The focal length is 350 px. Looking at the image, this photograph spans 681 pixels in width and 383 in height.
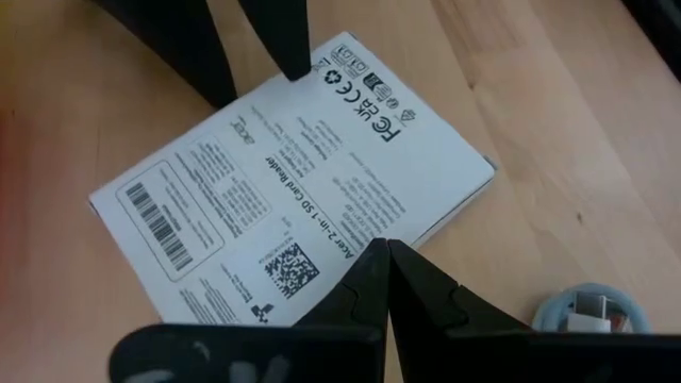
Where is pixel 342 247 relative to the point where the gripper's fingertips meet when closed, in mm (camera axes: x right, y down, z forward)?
(-11, -2, 5)

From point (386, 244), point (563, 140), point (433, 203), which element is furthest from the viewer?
point (563, 140)

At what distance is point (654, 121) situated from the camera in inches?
5.91

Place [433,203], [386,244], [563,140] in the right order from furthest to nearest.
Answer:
[563,140]
[433,203]
[386,244]

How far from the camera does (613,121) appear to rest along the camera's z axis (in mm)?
150

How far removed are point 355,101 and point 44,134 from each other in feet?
0.432

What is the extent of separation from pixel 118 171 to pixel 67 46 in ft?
0.247

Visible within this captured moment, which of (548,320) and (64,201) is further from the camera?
(64,201)

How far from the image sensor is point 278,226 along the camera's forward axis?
0.116 m

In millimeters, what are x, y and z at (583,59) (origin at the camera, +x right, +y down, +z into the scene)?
(114, -65, 162)

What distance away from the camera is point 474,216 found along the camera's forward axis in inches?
5.25

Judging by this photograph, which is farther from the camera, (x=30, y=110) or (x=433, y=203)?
(x=30, y=110)

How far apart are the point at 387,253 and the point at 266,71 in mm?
106

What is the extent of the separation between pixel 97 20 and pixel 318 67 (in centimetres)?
11.8

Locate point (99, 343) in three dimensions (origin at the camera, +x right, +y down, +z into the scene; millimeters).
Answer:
(-83, 50, 116)

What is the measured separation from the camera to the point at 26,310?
4.68 inches

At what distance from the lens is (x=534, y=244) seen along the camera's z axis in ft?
0.426

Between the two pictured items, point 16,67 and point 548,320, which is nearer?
point 548,320

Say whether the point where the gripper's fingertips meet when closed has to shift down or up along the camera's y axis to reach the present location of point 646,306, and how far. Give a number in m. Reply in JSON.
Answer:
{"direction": "down", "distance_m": 0.021}

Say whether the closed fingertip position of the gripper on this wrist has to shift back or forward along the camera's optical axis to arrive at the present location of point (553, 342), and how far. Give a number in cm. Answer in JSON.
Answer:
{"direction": "back", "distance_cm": 7.5}

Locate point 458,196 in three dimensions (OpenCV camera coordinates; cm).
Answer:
(4.0, 0.0, 12.2)

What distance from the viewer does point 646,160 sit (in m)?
0.143

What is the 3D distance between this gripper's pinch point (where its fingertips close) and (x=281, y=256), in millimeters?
31

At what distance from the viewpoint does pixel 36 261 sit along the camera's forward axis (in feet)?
0.410

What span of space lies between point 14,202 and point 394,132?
149 mm

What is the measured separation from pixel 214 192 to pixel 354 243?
0.052 m

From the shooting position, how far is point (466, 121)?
14.8 cm
